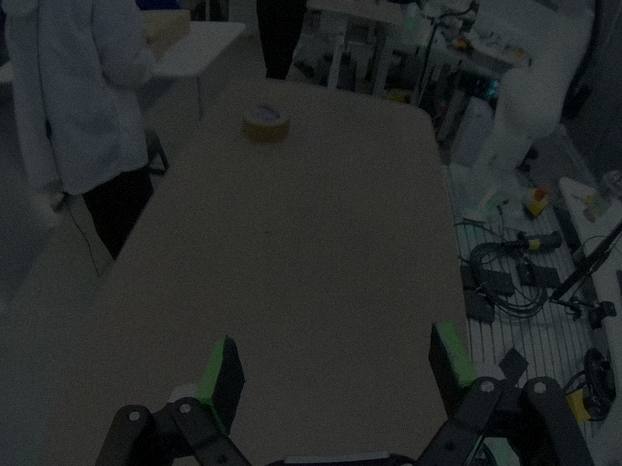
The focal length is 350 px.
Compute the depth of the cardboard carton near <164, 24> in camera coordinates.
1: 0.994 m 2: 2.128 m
1: 0.994 m
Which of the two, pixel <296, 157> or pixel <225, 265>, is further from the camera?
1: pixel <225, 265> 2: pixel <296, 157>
2: pixel <296, 157>
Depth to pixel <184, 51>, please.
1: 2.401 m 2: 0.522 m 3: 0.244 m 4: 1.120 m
4: 1.120 m
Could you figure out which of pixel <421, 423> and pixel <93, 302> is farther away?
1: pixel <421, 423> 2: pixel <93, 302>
2: pixel <93, 302>
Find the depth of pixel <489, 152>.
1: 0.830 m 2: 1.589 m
1: 0.830 m
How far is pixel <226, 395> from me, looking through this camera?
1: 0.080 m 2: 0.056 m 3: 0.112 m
3: 0.112 m
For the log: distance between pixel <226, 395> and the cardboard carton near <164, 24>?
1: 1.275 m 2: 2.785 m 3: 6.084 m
1: 1.275 m
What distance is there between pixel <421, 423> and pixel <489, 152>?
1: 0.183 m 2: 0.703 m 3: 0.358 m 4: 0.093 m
2: 0.703 m
